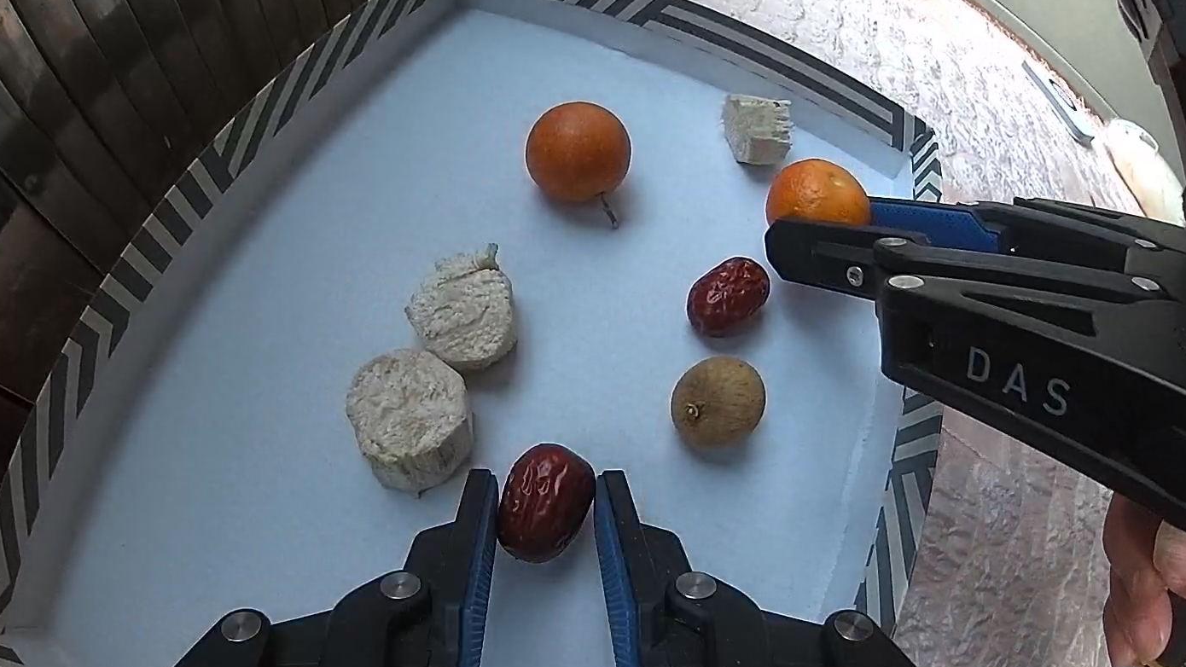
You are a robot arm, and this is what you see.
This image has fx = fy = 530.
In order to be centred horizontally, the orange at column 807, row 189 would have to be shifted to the left.
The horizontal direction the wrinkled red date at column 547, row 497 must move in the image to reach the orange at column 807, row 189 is right.
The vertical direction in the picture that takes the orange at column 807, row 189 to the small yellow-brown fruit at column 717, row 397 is down.
